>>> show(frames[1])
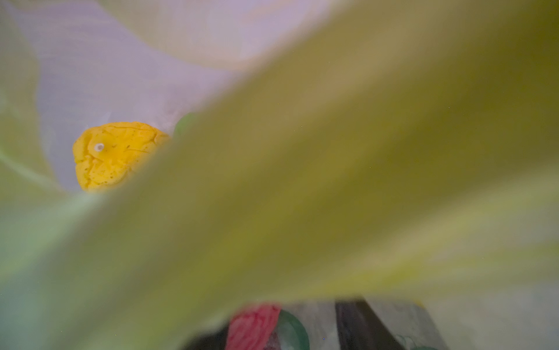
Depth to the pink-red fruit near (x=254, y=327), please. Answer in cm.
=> 10.8 cm
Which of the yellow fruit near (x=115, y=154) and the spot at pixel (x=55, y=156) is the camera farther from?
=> the spot at pixel (x=55, y=156)
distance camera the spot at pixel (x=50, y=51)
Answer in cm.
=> 27.8 cm
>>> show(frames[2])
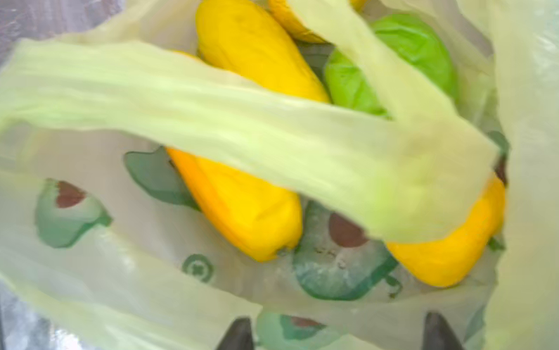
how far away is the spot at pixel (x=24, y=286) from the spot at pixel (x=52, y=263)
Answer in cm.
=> 1.0 cm
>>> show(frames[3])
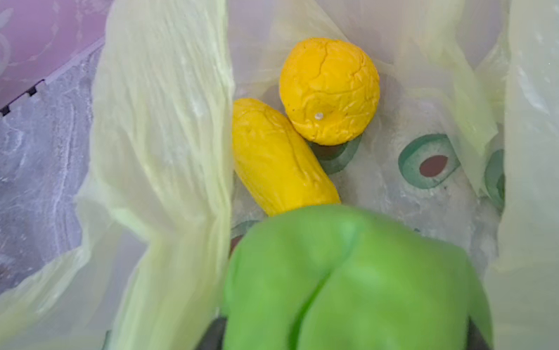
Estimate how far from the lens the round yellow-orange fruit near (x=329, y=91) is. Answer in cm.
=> 30.1 cm
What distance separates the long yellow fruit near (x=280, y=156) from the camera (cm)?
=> 31.2 cm
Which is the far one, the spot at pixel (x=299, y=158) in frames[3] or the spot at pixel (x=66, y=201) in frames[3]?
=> the spot at pixel (x=66, y=201) in frames[3]
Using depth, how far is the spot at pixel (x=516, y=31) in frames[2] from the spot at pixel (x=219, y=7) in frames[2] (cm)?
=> 17.8 cm
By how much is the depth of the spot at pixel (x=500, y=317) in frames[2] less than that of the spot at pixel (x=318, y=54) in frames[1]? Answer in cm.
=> 5.9 cm
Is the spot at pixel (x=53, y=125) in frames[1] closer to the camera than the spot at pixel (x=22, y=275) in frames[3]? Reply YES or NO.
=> YES
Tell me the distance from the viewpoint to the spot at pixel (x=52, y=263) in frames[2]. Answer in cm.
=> 16.9 cm
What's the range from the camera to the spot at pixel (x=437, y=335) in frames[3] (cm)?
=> 7.7 cm
